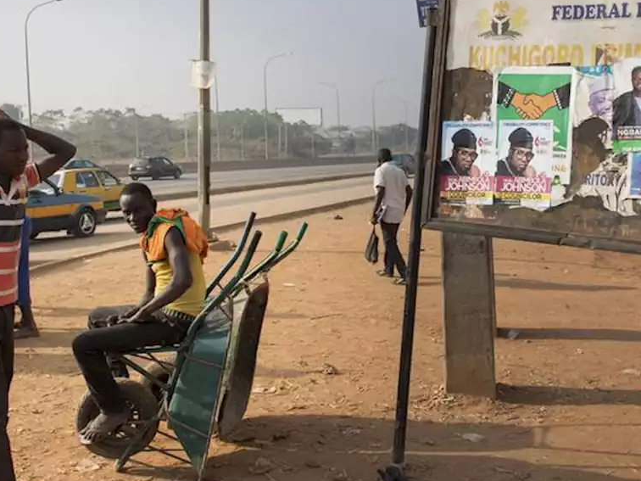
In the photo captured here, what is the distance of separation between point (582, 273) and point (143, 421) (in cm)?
781

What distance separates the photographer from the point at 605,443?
15.3ft

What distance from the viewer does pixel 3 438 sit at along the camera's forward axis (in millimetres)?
3923

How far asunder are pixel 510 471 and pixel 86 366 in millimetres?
2204

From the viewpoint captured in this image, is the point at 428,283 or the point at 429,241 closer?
the point at 428,283

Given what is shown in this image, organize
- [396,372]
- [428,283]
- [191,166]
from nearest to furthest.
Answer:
[396,372] < [428,283] < [191,166]

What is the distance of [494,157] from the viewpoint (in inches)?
153

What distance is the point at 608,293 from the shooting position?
927cm

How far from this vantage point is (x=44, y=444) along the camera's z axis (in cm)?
481

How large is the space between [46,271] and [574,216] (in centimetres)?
947

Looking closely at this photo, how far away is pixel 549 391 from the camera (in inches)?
224

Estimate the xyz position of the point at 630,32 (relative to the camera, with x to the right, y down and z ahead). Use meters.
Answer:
(1.33, -0.89, 3.60)

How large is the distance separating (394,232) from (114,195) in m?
13.8

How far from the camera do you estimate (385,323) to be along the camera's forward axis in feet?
26.3

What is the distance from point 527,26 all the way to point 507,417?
97.4 inches

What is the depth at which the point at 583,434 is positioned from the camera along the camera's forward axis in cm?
480

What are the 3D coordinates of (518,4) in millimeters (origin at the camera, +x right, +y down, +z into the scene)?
(895, -1063, 3804)

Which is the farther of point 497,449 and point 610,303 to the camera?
point 610,303

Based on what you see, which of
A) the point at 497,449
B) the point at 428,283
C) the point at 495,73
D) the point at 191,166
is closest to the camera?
the point at 495,73

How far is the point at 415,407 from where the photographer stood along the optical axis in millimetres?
5358

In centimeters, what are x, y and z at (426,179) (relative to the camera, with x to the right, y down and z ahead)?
(51, -29, 401)

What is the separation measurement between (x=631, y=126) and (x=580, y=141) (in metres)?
0.22

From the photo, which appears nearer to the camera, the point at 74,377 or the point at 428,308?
the point at 74,377
